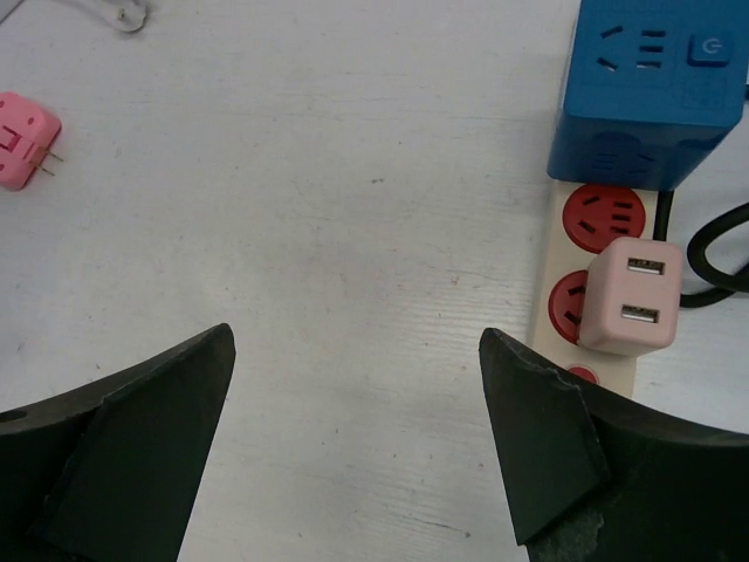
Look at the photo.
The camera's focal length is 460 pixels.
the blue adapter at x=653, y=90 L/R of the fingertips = right
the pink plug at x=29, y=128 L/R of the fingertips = left
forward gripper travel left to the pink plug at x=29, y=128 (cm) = 22
